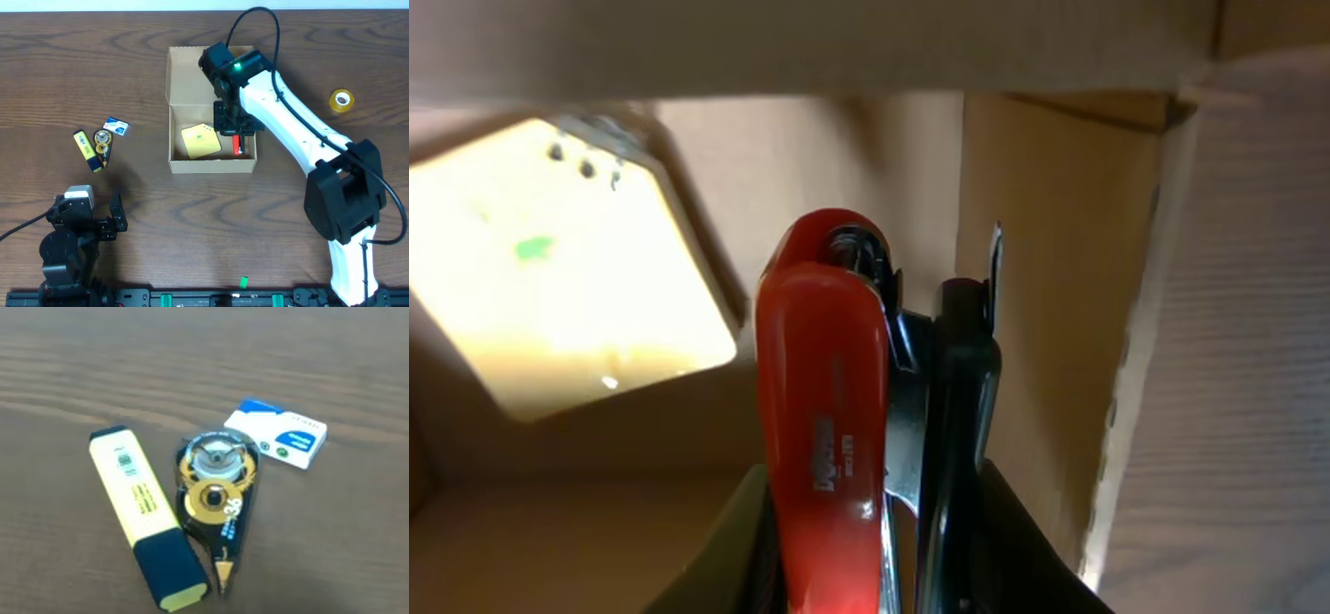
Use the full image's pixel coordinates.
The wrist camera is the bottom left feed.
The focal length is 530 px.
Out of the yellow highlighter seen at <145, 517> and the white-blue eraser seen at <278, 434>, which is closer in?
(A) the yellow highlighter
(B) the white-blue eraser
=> A
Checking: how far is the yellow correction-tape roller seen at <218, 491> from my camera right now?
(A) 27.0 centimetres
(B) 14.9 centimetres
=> A
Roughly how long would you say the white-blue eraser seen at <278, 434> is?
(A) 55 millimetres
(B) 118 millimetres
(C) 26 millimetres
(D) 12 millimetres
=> A
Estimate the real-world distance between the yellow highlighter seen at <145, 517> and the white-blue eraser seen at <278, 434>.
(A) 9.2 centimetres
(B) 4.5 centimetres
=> A
